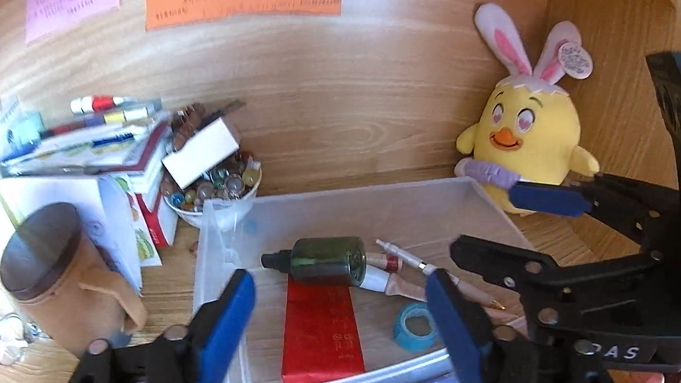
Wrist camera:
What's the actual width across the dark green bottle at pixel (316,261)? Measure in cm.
Best guess: 3.6 cm.
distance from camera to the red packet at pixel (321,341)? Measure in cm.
Approximately 19.3 cm.
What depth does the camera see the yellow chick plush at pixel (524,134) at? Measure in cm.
It's 28.9 cm away.
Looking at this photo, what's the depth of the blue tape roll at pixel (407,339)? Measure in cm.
Around 21.0 cm.
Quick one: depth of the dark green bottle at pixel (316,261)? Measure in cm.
Around 23.0 cm.
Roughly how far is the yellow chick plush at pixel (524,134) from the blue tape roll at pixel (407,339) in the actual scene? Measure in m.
Roughly 0.257 m.
